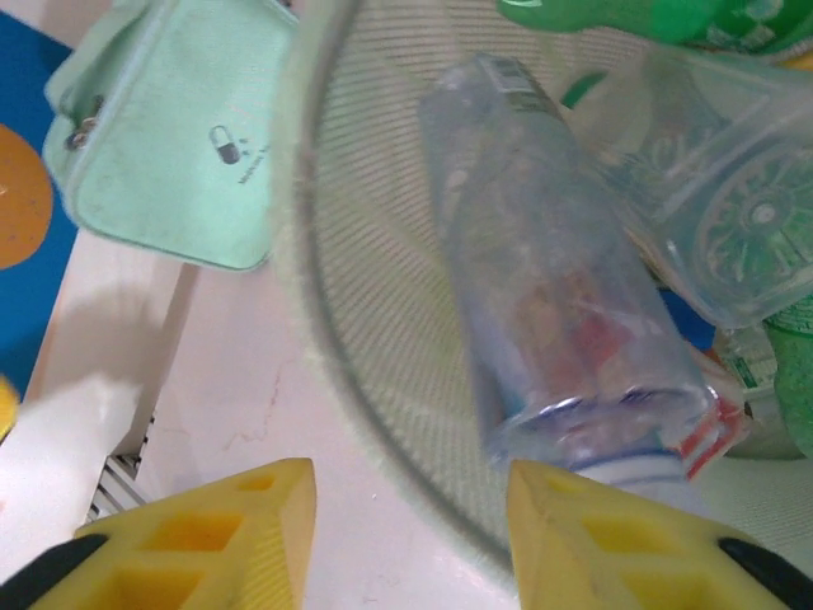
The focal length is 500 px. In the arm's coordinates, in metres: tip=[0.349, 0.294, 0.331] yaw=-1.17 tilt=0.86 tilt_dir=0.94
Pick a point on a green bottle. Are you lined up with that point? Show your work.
Green bottle: at (635, 19)
Spot straight below the gripper: (500, 467)
Gap right in the image ≈ 0.044 m
Gap up in the image ≈ 0.141 m
Image right, in the arm's axes = (cos(yaw), sin(yaw)) = (cos(-1.17), sin(-1.17)) = (0.390, -0.921)
Image up, in the arm's axes = (-sin(yaw), cos(yaw)) = (0.921, 0.390)
Move = gap right × image right + gap up × image up = 0.044 × (0.390, -0.921) + 0.141 × (0.921, 0.390) = (0.147, 0.014) m
Goal = tip + move = (0.349, 0.294) + (0.147, 0.014) = (0.496, 0.308) m
Length of the move = √(0.147² + 0.014²) = 0.148 m
Lined up (within 0.02 m)? 0.148 ≥ 0.02, so no
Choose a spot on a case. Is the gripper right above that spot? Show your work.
Case: at (179, 127)
Spot straight below the gripper: (500, 467)
Gap right in the image ≈ -0.312 m
Gap up in the image ≈ 0.258 m
Image right, in the arm's axes = (cos(yaw), sin(yaw)) = (cos(-1.17), sin(-1.17)) = (0.390, -0.921)
Image up, in the arm's axes = (-sin(yaw), cos(yaw)) = (0.921, 0.390)
Move = gap right × image right + gap up × image up = -0.312 × (0.390, -0.921) + 0.258 × (0.921, 0.390) = (0.116, 0.388) m
Goal = tip + move = (0.349, 0.294) + (0.116, 0.388) = (0.465, 0.682) m
Length of the move = √(0.116² + 0.388²) = 0.405 m
Lined up (within 0.02 m)? 0.405 ≥ 0.02, so no
